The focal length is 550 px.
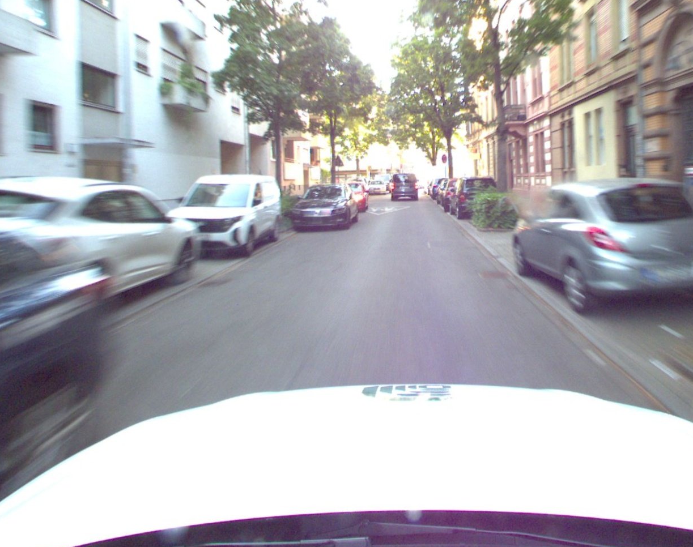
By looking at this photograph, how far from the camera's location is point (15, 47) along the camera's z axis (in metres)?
11.0

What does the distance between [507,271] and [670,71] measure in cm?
729

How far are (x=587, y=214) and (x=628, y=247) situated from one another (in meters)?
0.55

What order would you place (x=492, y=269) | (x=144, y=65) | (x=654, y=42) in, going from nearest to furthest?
(x=492, y=269) → (x=654, y=42) → (x=144, y=65)

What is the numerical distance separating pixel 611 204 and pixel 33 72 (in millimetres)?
12681

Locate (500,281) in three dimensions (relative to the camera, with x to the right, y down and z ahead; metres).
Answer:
(2.40, 0.10, 8.37)

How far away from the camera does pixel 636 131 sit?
47.1ft

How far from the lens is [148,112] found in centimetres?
1805

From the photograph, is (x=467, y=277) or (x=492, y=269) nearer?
(x=467, y=277)

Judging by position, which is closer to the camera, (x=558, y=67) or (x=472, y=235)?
(x=472, y=235)

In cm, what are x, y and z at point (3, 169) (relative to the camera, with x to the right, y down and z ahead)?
(-702, -222, 1195)

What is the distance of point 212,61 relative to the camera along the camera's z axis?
2345 centimetres

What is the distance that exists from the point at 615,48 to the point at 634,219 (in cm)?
1336

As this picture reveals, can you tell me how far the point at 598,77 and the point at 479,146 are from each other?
30.1 m

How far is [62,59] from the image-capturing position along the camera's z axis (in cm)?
1354

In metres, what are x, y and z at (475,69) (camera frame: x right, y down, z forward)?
(4.08, -6.27, 16.12)

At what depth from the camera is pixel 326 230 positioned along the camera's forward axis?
18.4 m

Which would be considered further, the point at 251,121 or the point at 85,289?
the point at 251,121

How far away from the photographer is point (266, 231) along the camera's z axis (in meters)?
13.9

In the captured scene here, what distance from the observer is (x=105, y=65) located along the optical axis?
15.4m

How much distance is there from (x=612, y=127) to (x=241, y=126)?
59.4 feet

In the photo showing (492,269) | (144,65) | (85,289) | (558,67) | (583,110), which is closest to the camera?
(85,289)

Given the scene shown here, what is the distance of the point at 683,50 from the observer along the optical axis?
1191 cm
